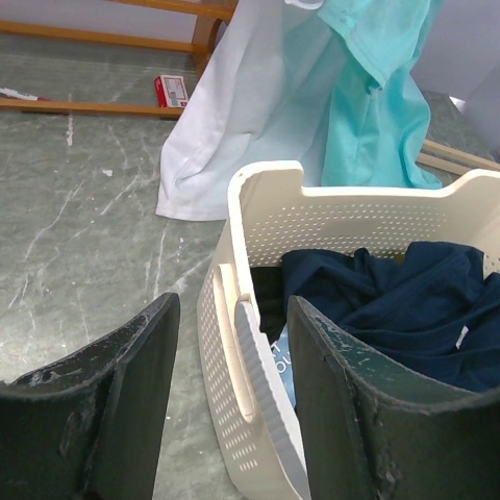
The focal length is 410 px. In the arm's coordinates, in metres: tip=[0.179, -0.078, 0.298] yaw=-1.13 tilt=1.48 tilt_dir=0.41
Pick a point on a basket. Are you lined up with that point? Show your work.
Basket: at (489, 210)
Where the gripper would land if lowered straight down: (143, 440)
Error right in the picture ≈ 0.343 m
Error up in the picture ≈ 0.239 m
Picture right, in the arm's axes = (cos(yaw), sin(yaw)) = (cos(-1.13), sin(-1.13)) = (0.427, -0.904)
Picture up, in the arm's axes = (-sin(yaw), cos(yaw)) = (0.904, 0.427)
Move = error right × picture right + error up × picture up = 0.343 × (0.427, -0.904) + 0.239 × (0.904, 0.427) = (0.363, -0.208) m
New position = tip + move = (0.179, -0.078) + (0.363, -0.208) = (0.542, -0.286) m
Length of the move = √(0.363² + (-0.208)²) = 0.418 m
Lined up (within 0.02 m)? 0.418 ≥ 0.02, so no
